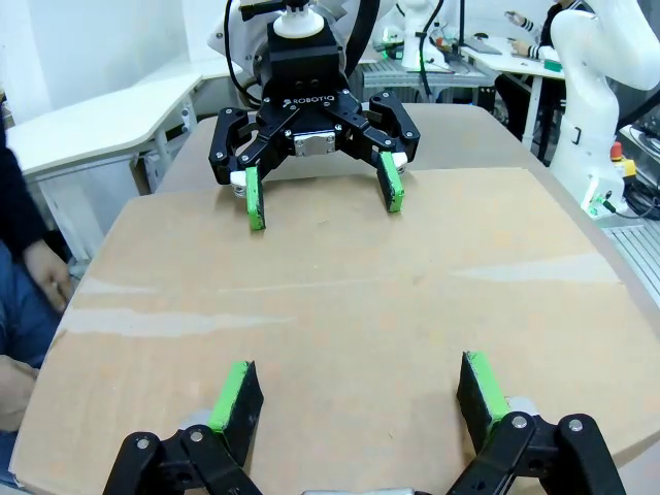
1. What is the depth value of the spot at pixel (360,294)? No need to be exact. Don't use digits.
eighteen centimetres
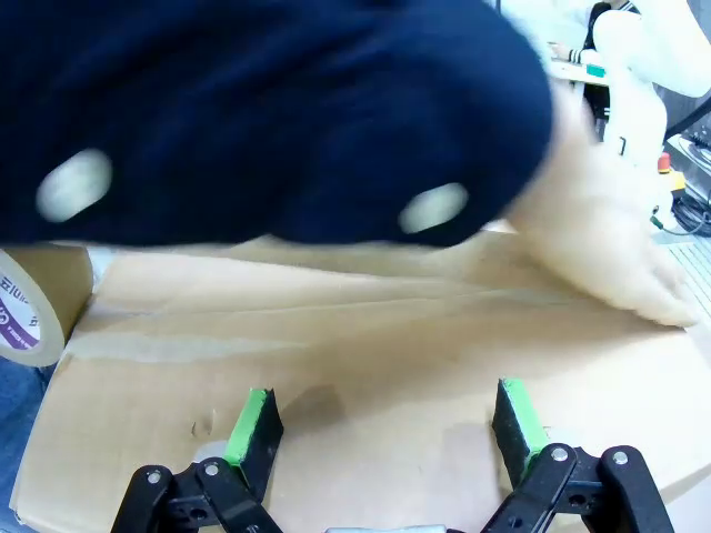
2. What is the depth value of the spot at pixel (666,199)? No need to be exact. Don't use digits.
sixty-one centimetres
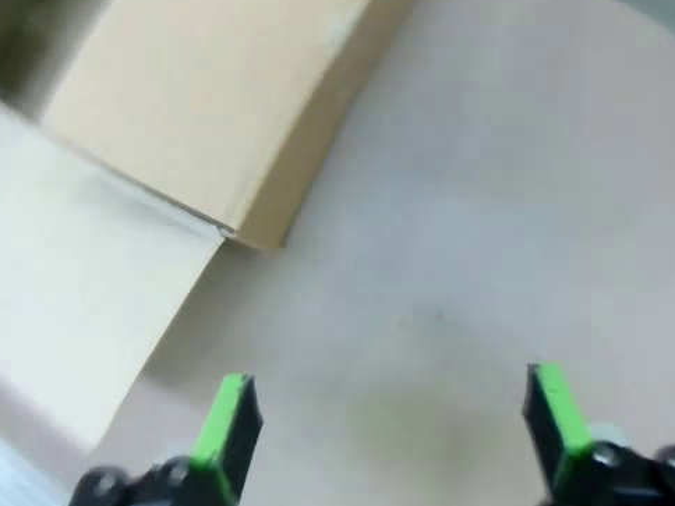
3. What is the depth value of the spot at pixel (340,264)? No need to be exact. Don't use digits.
thirty-six centimetres
